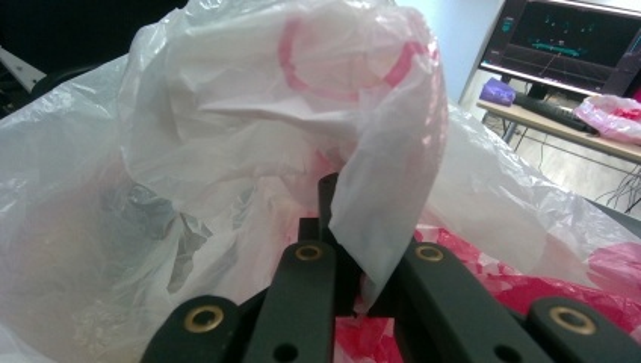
* **dist the monitor at 575,38 to pixel 554,58:** 10 cm
* **viewer distance to the monitor at 575,38:** 144 cm
* **which farther pixel 560,161 vs pixel 554,58:** pixel 560,161
